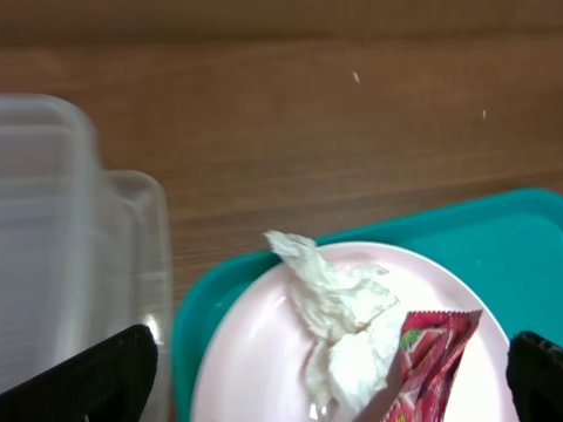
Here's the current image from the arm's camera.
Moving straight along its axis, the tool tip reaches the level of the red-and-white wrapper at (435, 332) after 9.9 cm.
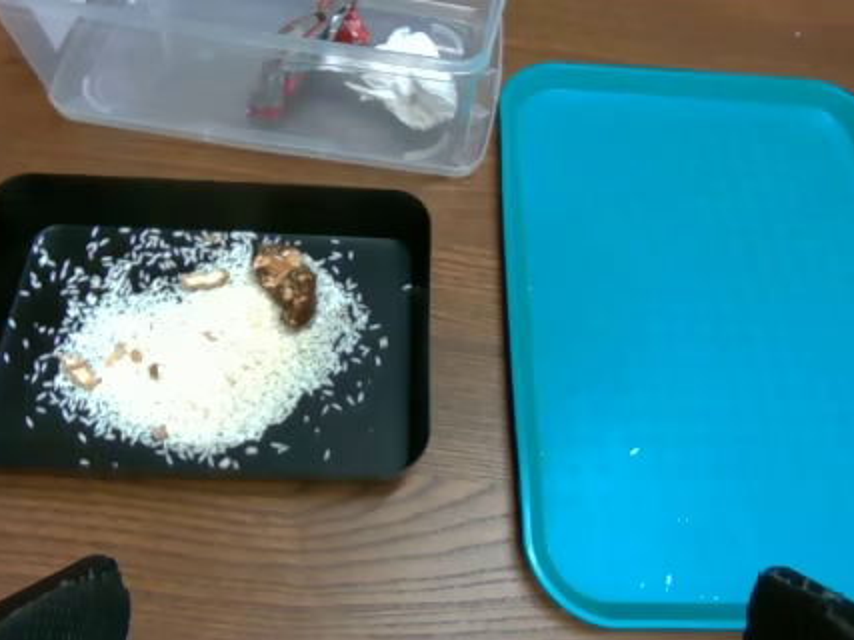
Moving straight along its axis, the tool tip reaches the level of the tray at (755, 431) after 27.3 cm.
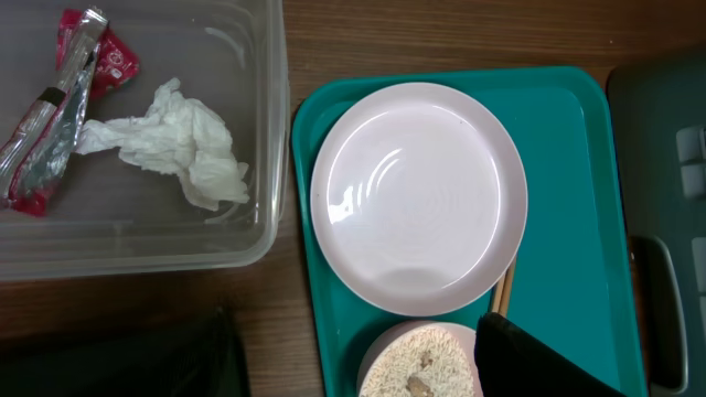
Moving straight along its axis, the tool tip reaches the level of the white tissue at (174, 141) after 14.8 cm.
